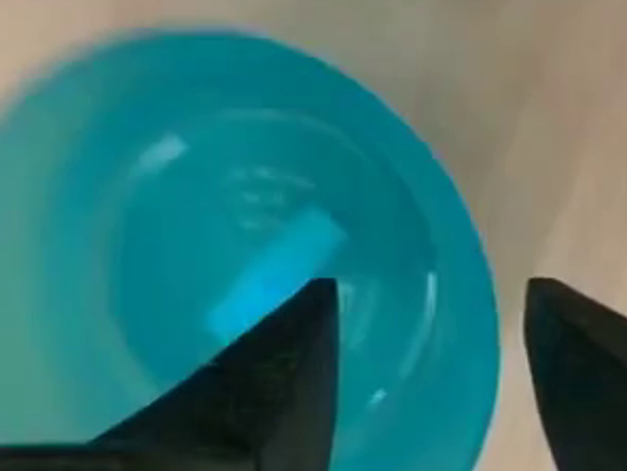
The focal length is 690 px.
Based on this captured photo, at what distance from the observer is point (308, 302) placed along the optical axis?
0.097m

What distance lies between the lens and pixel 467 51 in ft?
0.538

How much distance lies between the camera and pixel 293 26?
0.567 feet

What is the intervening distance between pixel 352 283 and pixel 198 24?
0.078 metres

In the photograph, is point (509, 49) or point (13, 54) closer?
point (509, 49)

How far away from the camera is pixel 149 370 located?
197 millimetres

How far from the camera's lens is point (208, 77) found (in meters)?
0.172

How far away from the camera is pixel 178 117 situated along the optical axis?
0.590 feet

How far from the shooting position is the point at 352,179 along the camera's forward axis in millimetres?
172

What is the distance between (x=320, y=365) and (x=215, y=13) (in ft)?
0.395

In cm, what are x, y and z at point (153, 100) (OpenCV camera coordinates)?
(-4.1, -3.5, 17.8)

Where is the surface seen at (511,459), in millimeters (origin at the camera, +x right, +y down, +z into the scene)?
(52, 59, 180)

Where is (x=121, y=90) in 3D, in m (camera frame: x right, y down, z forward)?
(-0.048, -0.037, 0.177)

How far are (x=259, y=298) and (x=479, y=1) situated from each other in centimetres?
9.5

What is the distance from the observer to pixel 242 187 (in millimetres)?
181

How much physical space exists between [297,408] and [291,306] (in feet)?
0.076

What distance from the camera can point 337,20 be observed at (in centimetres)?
17.0

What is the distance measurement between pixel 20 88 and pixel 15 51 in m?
0.010

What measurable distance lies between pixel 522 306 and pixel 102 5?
13.6 cm
